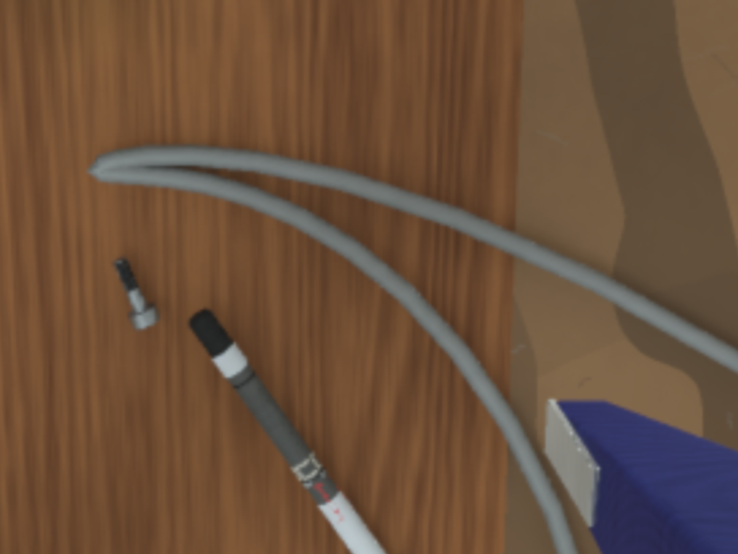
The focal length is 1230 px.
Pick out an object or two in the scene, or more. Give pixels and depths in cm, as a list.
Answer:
- bolt (137, 300): 38.9 cm
- pen (305, 463): 41.0 cm

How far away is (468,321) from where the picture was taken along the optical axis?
1.352ft

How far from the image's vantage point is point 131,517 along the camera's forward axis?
16.44 inches

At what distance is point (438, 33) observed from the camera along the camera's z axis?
38.3 centimetres

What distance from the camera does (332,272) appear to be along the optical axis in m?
0.401

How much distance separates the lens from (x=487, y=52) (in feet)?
1.270
